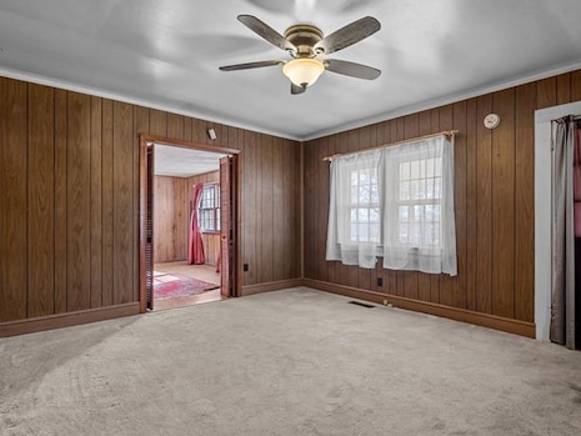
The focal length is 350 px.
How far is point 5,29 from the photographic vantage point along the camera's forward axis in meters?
2.77

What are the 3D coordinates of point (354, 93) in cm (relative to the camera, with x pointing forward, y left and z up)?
(387, -70, 135)

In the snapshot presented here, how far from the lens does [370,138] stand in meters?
4.84

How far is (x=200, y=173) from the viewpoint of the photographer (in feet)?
30.5

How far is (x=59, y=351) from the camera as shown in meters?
3.01

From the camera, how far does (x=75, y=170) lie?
12.7ft

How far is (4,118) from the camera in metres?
3.51

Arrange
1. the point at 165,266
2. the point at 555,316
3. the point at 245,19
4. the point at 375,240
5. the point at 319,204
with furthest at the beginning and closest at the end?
the point at 165,266
the point at 319,204
the point at 375,240
the point at 555,316
the point at 245,19

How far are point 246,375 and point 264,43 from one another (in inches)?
98.2

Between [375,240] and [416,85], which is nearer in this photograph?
[416,85]

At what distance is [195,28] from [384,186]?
2842 mm

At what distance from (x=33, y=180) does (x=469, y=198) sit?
444 cm

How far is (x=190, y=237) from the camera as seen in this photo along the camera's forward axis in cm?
958

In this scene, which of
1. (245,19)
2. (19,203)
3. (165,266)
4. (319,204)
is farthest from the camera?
(165,266)

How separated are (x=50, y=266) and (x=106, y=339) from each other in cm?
102

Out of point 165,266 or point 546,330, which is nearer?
point 546,330

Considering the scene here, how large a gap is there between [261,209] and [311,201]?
837 mm

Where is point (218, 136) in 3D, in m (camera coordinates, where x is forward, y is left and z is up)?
(5.02, 0.98, 1.11)

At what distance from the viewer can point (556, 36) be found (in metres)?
2.59

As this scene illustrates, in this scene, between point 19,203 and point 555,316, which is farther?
point 19,203

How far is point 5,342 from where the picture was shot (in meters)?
3.26

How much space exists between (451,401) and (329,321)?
1844 mm

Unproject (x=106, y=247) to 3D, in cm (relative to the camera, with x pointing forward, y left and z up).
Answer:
(405, 203, -34)
